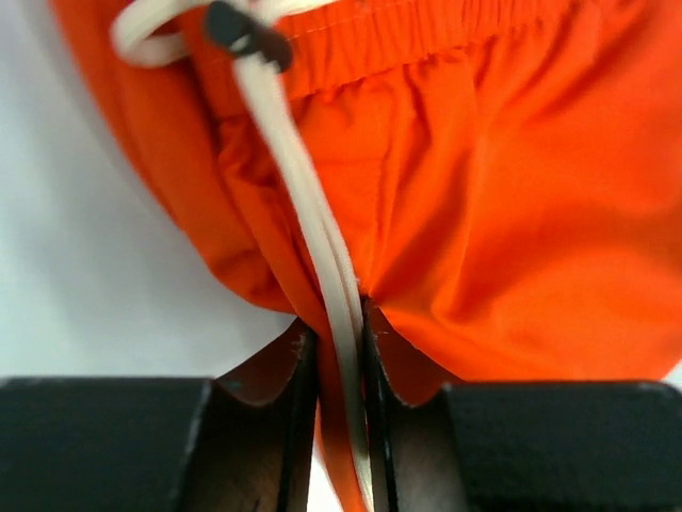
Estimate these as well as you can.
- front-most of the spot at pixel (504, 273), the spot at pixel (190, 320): the spot at pixel (190, 320)
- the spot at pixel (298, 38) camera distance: 12.4 cm
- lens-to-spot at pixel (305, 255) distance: 12.2 cm
